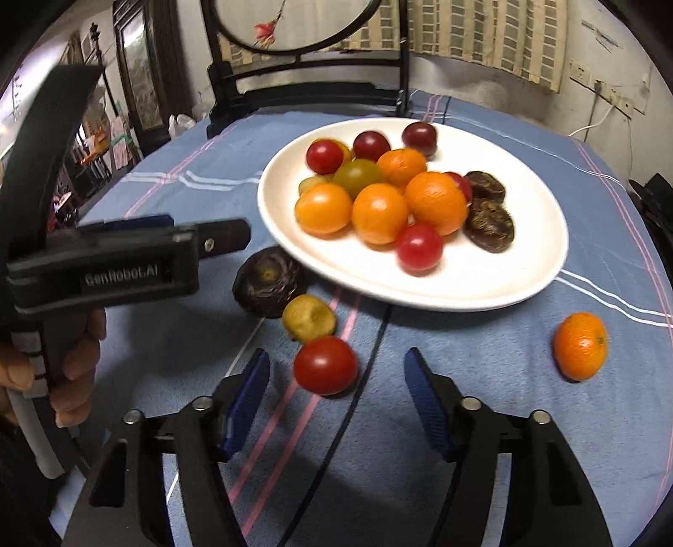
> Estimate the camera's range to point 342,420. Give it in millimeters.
About 118 mm from the camera.
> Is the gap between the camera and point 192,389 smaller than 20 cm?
yes
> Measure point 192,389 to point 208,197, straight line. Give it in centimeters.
About 20.4 cm.
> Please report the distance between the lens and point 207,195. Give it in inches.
9.8 in, roughly.
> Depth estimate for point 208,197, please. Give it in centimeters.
Around 24.6 cm.
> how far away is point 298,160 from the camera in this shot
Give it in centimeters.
Around 22.5 cm.
